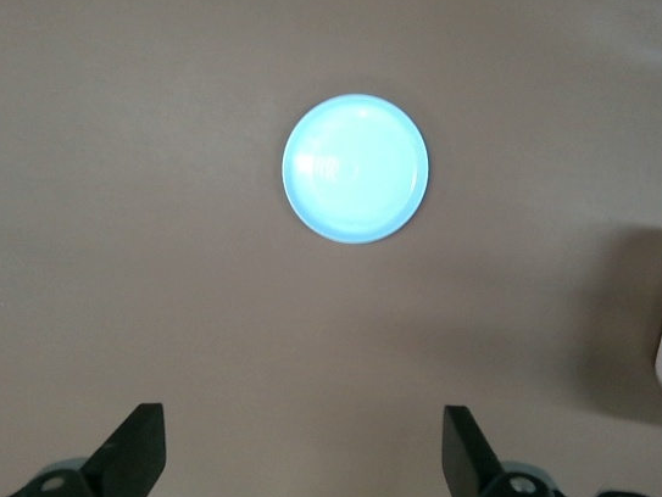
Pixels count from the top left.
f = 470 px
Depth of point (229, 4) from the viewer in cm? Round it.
61 cm

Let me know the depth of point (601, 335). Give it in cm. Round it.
62 cm

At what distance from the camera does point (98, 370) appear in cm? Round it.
67 cm

